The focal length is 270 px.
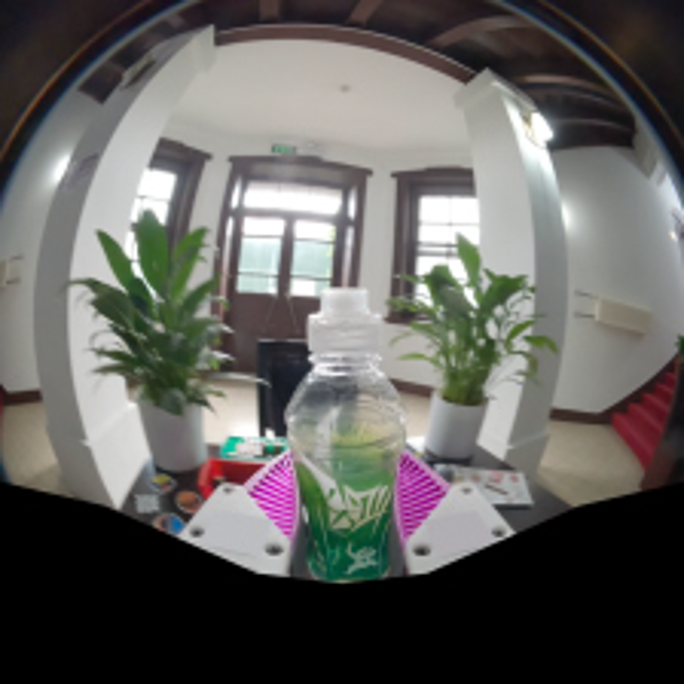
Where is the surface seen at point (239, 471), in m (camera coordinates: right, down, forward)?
(-0.184, 0.232, 0.404)

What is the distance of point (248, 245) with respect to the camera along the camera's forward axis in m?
3.575

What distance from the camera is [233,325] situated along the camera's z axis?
371.7 cm

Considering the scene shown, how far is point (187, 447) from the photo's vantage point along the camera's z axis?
41.8 centimetres

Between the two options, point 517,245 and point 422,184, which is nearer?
point 517,245

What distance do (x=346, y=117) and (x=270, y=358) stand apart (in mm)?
3101

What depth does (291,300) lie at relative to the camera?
3884mm

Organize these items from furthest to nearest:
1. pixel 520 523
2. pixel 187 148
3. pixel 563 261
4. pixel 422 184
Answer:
pixel 422 184
pixel 187 148
pixel 563 261
pixel 520 523

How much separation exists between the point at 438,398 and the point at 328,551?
0.551 metres

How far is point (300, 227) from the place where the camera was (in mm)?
3719

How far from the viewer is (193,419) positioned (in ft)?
1.416

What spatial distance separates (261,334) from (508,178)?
3619 mm

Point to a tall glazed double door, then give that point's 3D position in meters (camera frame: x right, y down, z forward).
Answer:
[297, 239], at (-0.685, -1.502, 3.745)

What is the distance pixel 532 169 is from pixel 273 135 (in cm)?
347.7

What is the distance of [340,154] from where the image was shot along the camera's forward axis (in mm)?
3273

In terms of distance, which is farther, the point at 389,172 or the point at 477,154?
the point at 389,172

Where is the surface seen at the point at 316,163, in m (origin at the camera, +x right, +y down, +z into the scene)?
(-0.397, -2.544, 3.203)

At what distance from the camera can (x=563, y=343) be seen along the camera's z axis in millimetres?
1064
